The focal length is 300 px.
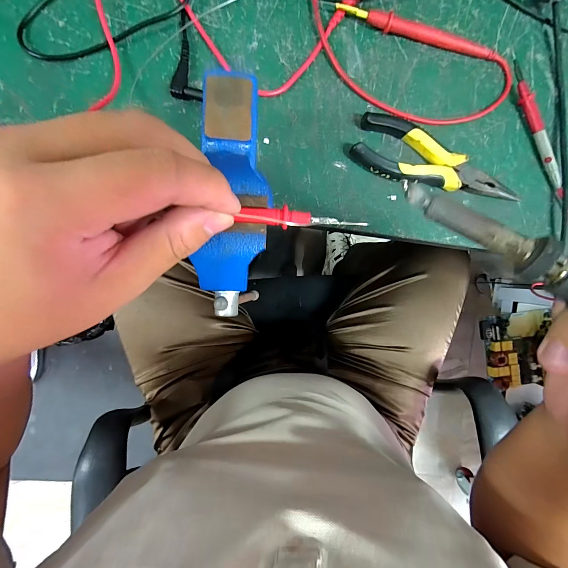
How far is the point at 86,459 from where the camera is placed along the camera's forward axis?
369 millimetres

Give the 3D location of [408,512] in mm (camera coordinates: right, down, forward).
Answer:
(90, 166, 218)

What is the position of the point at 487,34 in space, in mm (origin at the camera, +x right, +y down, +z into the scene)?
(187, -228, 272)

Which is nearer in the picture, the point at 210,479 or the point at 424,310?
the point at 210,479

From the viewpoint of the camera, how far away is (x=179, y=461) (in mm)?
272

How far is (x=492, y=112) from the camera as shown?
0.272 metres

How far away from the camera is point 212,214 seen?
0.136 m

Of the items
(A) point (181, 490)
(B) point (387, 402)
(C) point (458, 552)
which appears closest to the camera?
(C) point (458, 552)

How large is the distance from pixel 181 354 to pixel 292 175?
12.18 inches

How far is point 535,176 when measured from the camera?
27.8cm

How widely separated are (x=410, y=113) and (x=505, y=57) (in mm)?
105

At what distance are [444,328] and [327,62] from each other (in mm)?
416

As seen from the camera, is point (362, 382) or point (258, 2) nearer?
point (258, 2)

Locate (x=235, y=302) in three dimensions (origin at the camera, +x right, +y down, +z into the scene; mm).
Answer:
(-32, 12, 200)

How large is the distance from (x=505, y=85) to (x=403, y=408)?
43.0cm

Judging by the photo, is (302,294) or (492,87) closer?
(492,87)

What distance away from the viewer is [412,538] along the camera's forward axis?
0.200 metres

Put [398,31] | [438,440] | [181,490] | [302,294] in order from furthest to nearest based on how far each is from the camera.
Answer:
[438,440] → [302,294] → [398,31] → [181,490]

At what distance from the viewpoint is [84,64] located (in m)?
0.250

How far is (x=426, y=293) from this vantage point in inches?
18.87

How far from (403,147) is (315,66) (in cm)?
10.4

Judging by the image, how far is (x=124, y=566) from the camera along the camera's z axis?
185 millimetres

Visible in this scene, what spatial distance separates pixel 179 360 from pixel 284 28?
1.339 feet
